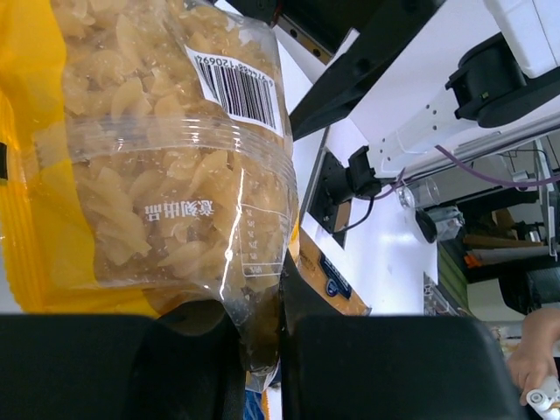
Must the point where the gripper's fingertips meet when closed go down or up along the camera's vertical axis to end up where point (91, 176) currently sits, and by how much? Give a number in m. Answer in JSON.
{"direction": "up", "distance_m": 0.027}

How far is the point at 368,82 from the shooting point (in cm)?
20.1

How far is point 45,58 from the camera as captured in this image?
0.328 feet

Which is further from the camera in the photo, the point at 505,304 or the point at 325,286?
the point at 505,304

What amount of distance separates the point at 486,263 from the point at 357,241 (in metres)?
4.22

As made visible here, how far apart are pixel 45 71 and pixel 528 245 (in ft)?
16.16

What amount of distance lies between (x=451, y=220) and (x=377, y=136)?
2.82 meters

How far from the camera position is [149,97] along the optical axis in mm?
102

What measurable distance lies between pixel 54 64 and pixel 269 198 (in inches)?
2.95

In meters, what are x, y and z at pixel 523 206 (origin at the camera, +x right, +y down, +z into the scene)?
(2.890, -0.086, 4.035)

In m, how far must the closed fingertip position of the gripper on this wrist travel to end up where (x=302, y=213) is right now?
0.50

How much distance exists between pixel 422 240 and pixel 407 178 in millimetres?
200

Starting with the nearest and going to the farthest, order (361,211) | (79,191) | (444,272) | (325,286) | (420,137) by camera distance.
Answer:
(79,191)
(420,137)
(325,286)
(361,211)
(444,272)

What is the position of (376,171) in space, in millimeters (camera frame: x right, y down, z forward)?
(174, -76, 620)

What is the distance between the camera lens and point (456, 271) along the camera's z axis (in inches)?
161.34

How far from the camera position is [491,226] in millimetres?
4340

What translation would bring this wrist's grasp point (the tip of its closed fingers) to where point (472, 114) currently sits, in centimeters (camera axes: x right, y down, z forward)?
(25.7, -14.6, 29.6)

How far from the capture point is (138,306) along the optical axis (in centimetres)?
9.7

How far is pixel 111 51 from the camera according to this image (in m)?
0.10

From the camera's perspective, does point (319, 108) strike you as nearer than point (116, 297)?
No

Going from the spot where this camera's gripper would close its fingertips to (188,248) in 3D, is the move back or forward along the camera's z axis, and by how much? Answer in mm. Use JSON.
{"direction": "back", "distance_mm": 55}

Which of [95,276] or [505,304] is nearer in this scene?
[95,276]

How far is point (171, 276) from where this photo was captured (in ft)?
0.31

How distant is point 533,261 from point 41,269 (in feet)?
16.36

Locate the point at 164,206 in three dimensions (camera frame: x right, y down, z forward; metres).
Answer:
(-0.032, -0.002, 0.096)

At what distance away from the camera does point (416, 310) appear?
90.0cm

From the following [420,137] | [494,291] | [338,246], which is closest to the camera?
[420,137]
